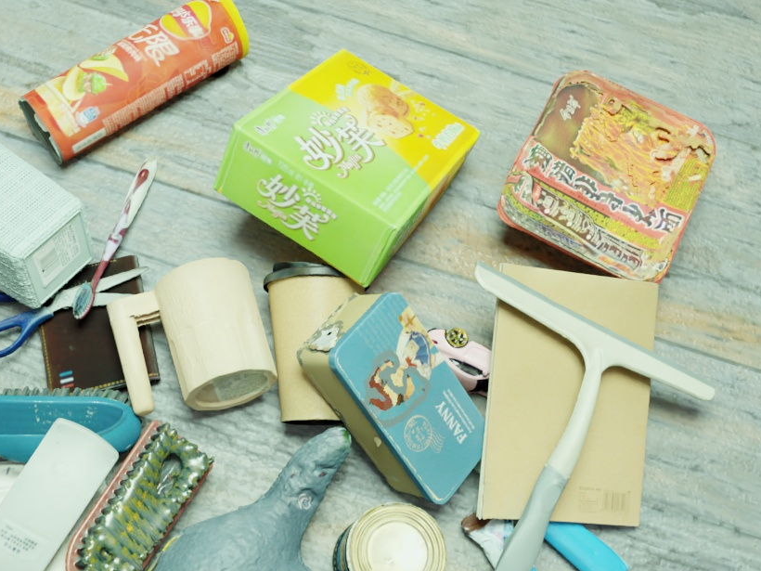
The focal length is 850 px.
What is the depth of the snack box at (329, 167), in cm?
74.4
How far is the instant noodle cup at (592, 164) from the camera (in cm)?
79.8
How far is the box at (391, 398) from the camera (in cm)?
69.0
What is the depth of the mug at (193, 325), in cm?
71.1
